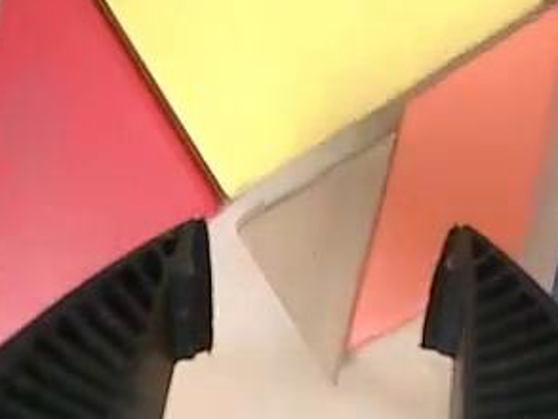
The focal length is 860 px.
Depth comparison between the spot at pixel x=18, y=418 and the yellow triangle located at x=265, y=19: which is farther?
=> yellow triangle located at x=265, y=19
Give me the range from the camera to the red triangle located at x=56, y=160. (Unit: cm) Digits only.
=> 16.4
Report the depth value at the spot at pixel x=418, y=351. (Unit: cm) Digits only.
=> 17.2
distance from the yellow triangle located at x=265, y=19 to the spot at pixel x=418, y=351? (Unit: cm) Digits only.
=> 7.0
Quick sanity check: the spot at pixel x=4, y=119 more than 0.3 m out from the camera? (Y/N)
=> N
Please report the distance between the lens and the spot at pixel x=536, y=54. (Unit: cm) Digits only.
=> 15.6
